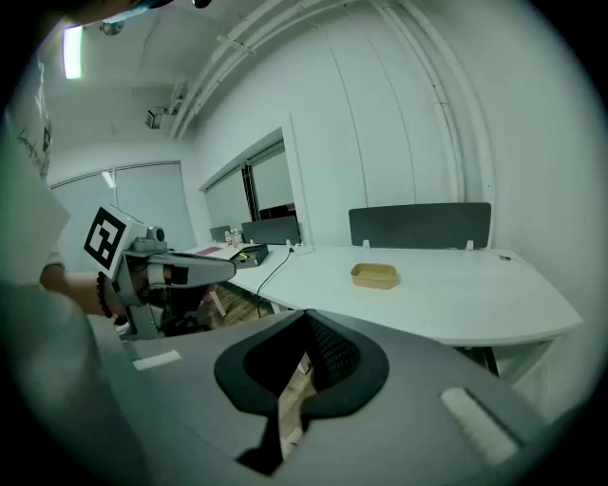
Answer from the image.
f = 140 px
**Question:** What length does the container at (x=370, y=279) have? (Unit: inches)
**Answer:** ~7 inches

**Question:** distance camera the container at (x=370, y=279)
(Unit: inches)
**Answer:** ~19 inches

